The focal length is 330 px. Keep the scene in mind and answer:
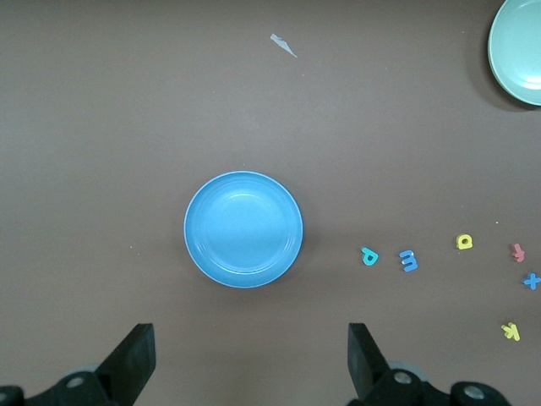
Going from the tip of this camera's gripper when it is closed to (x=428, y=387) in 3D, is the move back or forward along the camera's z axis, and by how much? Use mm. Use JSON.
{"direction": "back", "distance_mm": 61}

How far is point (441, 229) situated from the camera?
0.57 metres

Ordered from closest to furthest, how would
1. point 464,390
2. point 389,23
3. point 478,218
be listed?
point 464,390
point 389,23
point 478,218

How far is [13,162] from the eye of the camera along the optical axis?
1.830 ft

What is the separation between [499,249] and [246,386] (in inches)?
20.30

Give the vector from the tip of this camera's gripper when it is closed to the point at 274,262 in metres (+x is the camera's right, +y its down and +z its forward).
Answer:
(0.012, 0.033, 0.397)

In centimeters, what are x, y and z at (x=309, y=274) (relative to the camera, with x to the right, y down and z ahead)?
(6.4, 11.9, 57.7)

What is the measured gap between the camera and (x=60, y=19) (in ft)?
1.75

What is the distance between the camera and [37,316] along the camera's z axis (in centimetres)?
58.8

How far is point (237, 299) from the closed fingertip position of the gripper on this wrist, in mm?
434

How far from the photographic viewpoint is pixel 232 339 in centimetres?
59.0

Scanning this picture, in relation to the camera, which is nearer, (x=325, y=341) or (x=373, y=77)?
(x=373, y=77)

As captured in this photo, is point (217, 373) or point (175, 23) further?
point (217, 373)

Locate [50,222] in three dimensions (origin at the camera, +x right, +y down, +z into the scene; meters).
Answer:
(-0.390, 0.028, 0.569)

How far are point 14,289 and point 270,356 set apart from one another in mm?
474

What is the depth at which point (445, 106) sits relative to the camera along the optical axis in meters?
0.55

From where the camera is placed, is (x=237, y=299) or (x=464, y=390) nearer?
(x=464, y=390)

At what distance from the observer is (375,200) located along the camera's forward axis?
56.2cm

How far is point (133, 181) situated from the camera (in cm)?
56.1

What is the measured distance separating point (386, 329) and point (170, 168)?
0.48m

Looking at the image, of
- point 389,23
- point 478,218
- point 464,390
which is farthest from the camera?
point 478,218

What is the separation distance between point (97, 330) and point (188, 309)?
173 millimetres

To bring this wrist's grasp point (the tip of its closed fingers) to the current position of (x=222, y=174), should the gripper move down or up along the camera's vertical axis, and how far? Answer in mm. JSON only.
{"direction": "up", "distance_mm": 114}

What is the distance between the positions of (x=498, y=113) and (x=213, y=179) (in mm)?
489

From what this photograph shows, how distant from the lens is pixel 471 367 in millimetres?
594

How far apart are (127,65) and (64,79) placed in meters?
0.11

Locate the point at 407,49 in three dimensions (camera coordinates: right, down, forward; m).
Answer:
(0.222, -0.259, 0.535)
